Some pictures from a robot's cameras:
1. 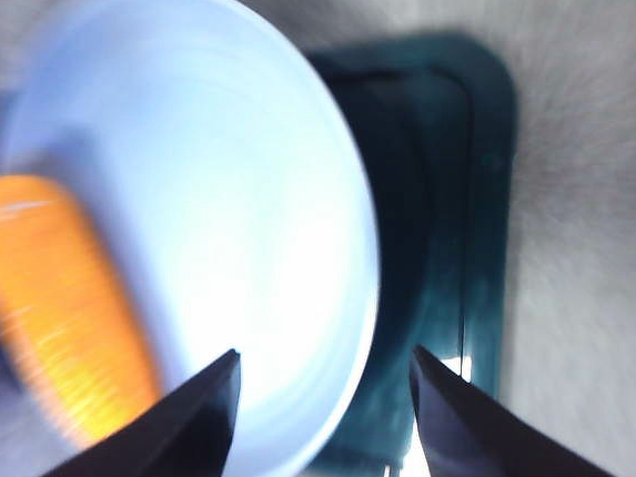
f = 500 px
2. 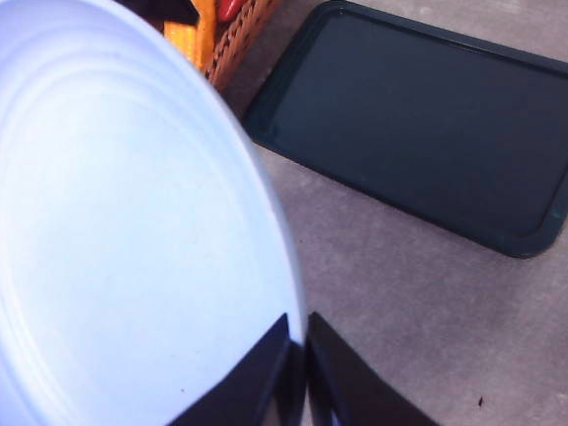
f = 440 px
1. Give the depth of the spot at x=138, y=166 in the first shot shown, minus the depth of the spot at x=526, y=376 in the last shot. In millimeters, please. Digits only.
-59
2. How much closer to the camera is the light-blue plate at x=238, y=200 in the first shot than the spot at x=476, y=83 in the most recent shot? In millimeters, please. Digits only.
160
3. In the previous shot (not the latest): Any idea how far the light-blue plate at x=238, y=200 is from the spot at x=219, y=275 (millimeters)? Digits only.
33
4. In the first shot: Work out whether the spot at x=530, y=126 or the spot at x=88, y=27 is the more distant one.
spot at x=88, y=27
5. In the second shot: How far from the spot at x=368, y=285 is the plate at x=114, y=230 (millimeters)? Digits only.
202
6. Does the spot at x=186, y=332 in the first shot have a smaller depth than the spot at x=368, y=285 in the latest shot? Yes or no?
Yes
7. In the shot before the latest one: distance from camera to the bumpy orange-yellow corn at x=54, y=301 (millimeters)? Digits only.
203
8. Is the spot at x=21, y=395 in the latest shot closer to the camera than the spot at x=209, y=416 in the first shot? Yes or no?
No
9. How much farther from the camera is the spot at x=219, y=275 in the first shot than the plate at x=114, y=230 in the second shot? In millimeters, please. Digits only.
33
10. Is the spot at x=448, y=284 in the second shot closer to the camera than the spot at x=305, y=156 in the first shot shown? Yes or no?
No
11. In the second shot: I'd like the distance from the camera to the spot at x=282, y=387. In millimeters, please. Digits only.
91
